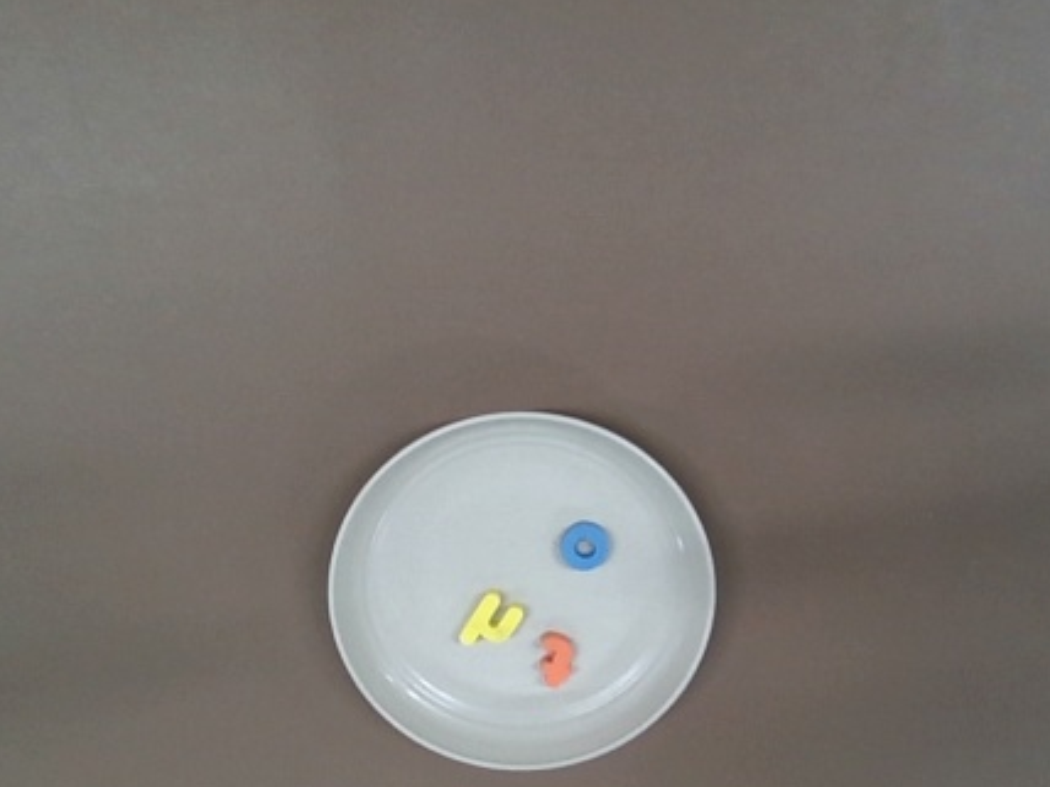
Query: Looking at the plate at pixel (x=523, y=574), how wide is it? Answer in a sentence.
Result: The plate at pixel (x=523, y=574) has a width of 19.8 cm.
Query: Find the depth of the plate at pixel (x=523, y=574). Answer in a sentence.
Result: The distance from the camera to the plate at pixel (x=523, y=574) comes out to 50.5 cm.
